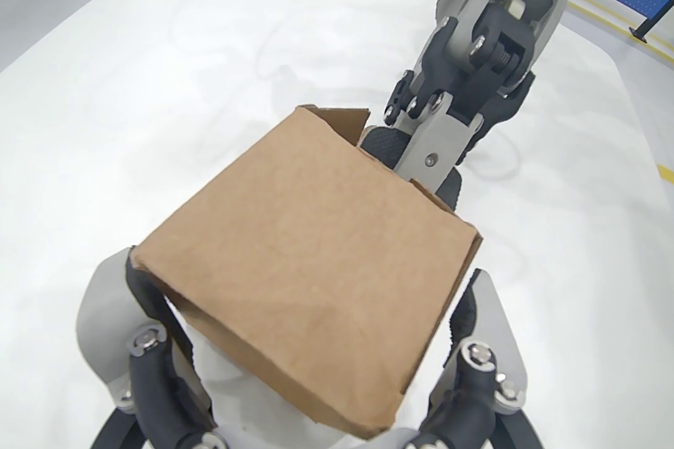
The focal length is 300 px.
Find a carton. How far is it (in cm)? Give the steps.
Position in the image: (313, 274)
Endpoints: (203, 186), (425, 346)
Size in pixels = sqrt((425 - 203)^2 + (346 - 186)^2) = 274 px
Real size: about 8.9 cm
Distance from the camera = focal length * real size / size in pixels = 300 * 8.9 / 274 = 9.7 cm
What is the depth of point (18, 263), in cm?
14.0
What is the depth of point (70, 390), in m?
0.124
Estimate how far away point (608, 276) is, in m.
0.228
